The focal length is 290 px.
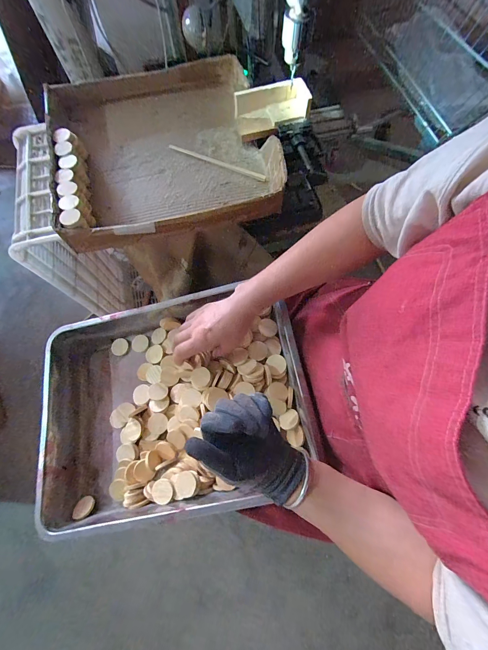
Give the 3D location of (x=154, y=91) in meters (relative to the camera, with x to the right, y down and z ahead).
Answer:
(-0.204, -0.531, 0.650)

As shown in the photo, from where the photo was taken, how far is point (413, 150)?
88.7 centimetres

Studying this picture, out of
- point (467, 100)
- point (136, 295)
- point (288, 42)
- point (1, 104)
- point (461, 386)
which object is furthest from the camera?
point (1, 104)

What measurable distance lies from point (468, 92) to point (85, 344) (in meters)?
1.168

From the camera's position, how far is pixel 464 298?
0.211m

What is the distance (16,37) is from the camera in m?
0.845

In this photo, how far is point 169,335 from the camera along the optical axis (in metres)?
0.550

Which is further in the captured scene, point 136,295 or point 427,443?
point 136,295

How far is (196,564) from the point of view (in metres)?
0.938

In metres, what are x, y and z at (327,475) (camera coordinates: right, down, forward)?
(0.107, 0.192, 0.366)

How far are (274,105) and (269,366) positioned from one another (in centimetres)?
54.8

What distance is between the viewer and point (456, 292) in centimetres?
21.8

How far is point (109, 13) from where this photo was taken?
74.0 cm

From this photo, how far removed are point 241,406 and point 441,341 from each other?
21.3cm

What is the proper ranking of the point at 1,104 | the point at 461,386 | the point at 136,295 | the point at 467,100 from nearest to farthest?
the point at 461,386 < the point at 467,100 < the point at 136,295 < the point at 1,104

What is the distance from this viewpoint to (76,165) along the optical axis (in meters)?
0.546

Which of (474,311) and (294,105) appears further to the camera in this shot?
(294,105)

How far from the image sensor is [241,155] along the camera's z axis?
2.004 ft

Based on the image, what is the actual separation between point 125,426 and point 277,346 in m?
0.309

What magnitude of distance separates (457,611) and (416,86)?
115.4cm

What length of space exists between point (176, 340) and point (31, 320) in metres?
0.990

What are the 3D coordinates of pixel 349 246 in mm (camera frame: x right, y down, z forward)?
(146, -108, 398)

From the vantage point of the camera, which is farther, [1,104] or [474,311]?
[1,104]
